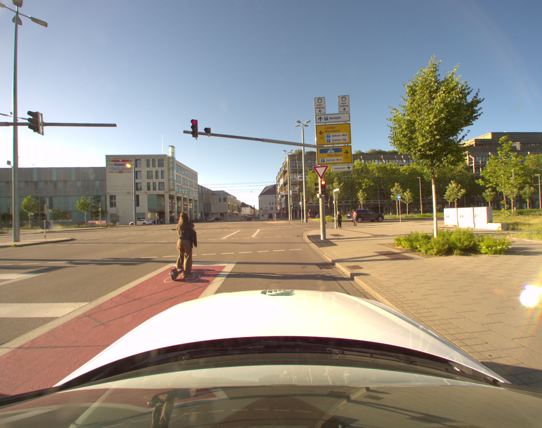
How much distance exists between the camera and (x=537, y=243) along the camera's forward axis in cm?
690

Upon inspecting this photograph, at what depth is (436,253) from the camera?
620 centimetres

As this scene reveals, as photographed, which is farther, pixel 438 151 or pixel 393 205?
pixel 393 205

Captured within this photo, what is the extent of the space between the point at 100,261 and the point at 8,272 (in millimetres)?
1927

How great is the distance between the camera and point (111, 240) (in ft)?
43.1

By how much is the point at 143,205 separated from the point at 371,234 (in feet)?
219

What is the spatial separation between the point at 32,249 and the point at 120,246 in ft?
12.6

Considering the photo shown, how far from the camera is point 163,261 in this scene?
21.6 ft

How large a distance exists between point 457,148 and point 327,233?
8.54 m

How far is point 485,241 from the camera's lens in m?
5.97

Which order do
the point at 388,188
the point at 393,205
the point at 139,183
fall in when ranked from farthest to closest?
the point at 393,205
the point at 139,183
the point at 388,188

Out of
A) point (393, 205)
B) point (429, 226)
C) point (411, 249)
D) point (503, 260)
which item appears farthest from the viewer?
point (393, 205)

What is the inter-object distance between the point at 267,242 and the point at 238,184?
82.0 ft

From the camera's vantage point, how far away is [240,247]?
9226 millimetres

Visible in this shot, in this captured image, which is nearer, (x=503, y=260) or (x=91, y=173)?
(x=503, y=260)

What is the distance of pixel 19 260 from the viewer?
710 centimetres

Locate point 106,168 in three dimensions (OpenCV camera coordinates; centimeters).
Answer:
(-5003, -1297, 6033)

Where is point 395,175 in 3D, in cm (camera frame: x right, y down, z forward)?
(3314, -1014, 5572)

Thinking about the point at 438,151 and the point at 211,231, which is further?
the point at 211,231

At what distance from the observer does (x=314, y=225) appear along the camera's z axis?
23.7 m

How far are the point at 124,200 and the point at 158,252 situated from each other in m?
65.8

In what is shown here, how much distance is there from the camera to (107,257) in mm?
7417

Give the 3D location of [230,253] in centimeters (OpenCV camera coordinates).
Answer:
(-171, 156, 790)
